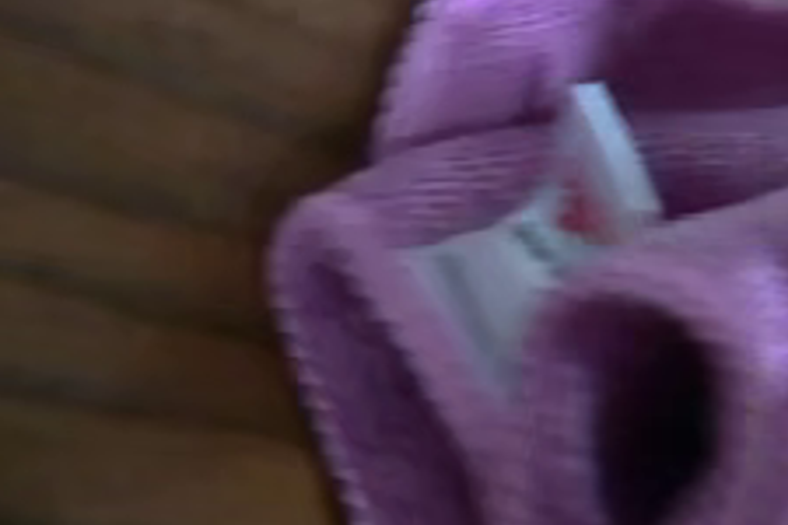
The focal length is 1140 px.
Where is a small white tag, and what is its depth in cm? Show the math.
Position in the image: (495, 267)
Endpoints: (452, 320), (633, 140)
Apparent size = sqrt((633 - 452)^2 + (320 - 140)^2) = 255 px
Physical size: about 2.7 cm
Depth = focal length * physical size / apparent size = 1140 * 2.7 / 255 = 12.1 cm
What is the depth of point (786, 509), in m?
0.10
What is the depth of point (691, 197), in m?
0.13
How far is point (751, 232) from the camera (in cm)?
10.5
